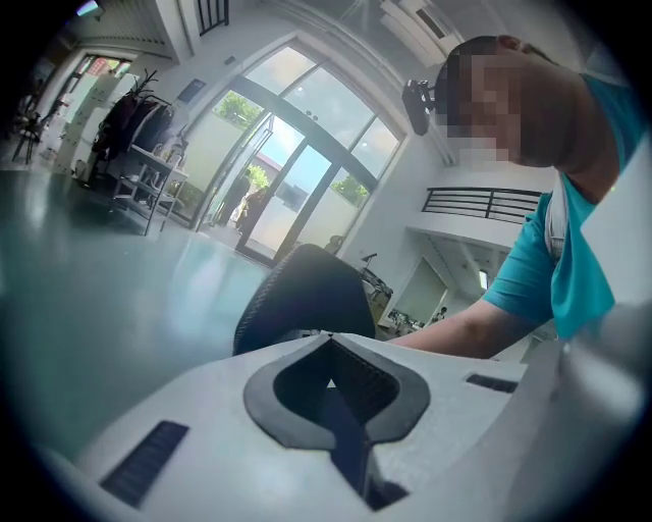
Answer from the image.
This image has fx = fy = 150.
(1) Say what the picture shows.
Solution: The picture shows a person beside a pale device in a bright room with large glass doors, seen through a fisheye lens.
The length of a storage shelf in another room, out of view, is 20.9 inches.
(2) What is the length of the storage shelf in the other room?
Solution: The storage shelf is 20.9 inches long.
(3) depth from camera for the point at (468,249)
Use m. Round it. Tell me briefly.
Solution: That's 2.9 metres.
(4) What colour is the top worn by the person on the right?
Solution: The person's top is teal blue.
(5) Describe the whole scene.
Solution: This is a tilted, wide-angle view of a bright indoor space with a smooth floor, white walls and tall glass doors and windows. A person leans in from the right with an arm stretched out, and a rack of clothes stands on the left. A pale device with dark parts fills the foreground.
(6) So how far away from us is the chair near (300,297) in this picture? Use m. Round it. Tell me briefly.
Solution: That's 0.3 metres.
